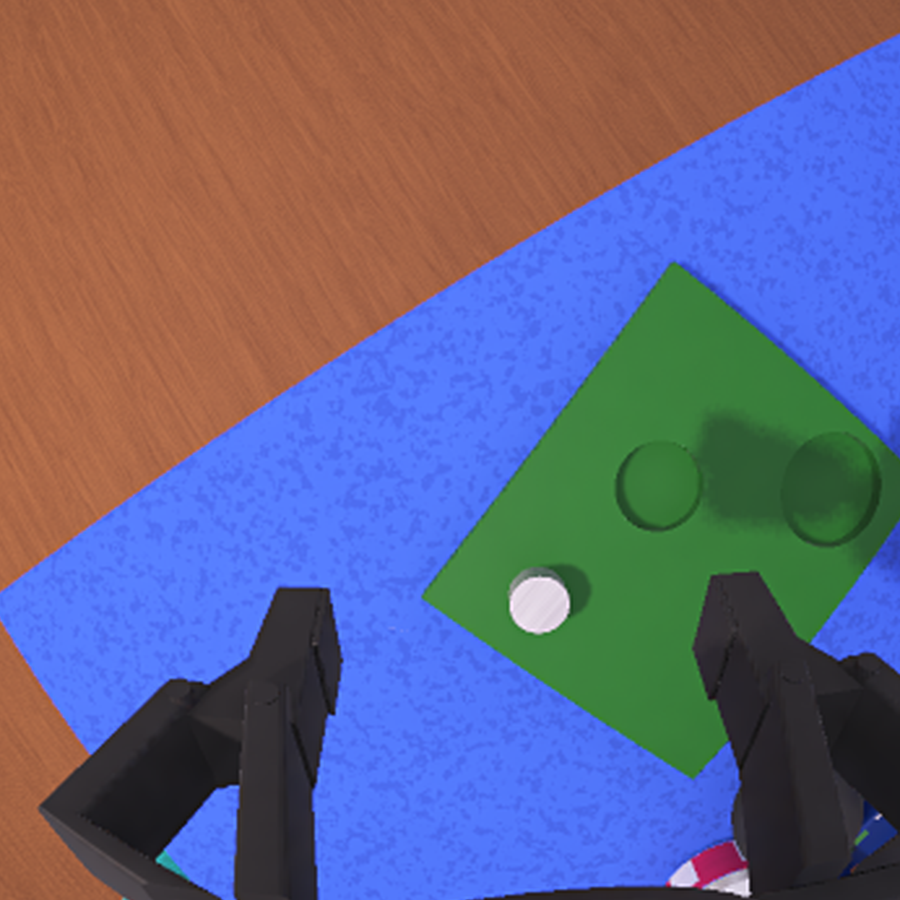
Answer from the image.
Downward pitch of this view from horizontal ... 83 deg
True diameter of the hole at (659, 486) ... 40 millimeters
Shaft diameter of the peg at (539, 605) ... 25 millimeters
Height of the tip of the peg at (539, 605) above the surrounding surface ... 16 millimeters
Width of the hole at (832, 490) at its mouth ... 54 millimeters
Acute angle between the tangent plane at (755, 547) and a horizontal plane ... 0 deg
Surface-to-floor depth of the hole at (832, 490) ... 9 millimeters
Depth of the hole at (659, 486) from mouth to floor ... 8 millimeters
